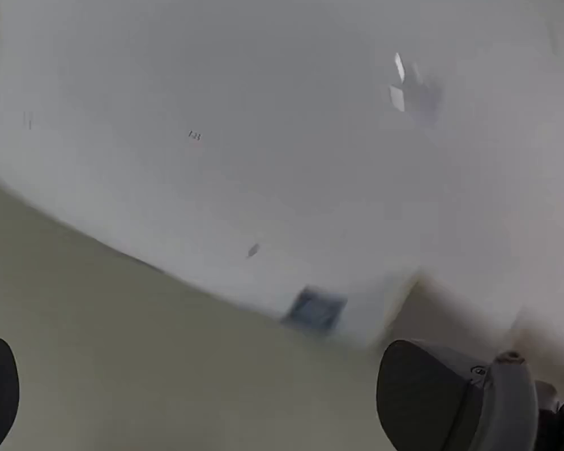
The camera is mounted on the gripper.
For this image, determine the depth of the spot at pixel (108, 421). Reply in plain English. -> Estimated at 395 millimeters.
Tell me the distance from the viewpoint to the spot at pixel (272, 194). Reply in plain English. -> 1089 millimeters from the camera.
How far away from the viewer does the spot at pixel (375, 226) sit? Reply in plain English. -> Roughly 1151 millimeters from the viewpoint.
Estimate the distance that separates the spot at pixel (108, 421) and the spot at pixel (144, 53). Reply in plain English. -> roughly 1098 millimeters
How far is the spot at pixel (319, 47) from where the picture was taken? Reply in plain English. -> The spot at pixel (319, 47) sits about 1014 millimeters away.
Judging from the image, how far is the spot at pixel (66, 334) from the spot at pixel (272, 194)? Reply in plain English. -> ~762 millimeters
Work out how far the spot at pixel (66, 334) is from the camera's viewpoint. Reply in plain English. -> Estimated at 524 millimeters.
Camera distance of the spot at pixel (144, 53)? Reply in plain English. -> The camera is 944 millimeters from the spot at pixel (144, 53).
